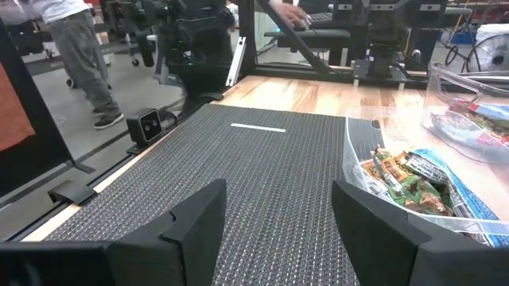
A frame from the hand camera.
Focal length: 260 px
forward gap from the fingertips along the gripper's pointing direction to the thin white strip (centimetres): 37.7
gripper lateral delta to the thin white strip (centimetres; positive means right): -5.3
